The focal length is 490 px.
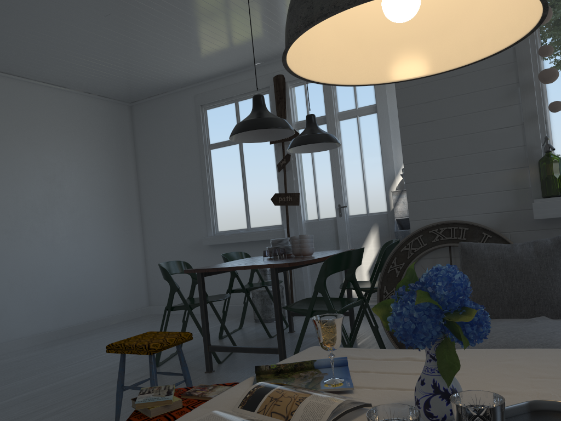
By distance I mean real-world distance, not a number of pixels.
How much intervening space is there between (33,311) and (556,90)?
21.3 ft

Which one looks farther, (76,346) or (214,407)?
(76,346)

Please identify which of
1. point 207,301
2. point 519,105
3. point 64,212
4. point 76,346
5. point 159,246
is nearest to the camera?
point 519,105

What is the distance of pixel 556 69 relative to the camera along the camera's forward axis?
316 cm

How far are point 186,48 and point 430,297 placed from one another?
598 centimetres

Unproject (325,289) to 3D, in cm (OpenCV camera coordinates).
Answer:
(33, 51, 354)

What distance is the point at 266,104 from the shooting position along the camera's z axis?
23.6ft

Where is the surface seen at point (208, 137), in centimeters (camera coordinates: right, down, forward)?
(-115, -130, 774)

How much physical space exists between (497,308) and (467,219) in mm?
907

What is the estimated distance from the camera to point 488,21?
1.28 meters

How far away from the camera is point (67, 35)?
5.60 m

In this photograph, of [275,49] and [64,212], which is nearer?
[275,49]

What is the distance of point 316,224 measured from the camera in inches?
269

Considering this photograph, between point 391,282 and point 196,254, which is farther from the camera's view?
point 196,254

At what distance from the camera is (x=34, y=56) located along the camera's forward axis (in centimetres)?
607

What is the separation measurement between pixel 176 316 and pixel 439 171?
5.38 metres

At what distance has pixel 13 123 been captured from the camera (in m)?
6.59

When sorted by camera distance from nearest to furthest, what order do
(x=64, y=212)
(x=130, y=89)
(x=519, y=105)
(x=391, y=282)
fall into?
(x=519, y=105), (x=391, y=282), (x=64, y=212), (x=130, y=89)

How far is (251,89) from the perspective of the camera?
7.23 m

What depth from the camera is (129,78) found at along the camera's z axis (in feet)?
23.6

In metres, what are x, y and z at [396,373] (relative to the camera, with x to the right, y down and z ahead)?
(0.36, 0.48, 1.50)

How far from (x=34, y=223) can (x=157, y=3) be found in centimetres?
354

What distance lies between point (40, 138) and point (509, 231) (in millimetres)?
6237
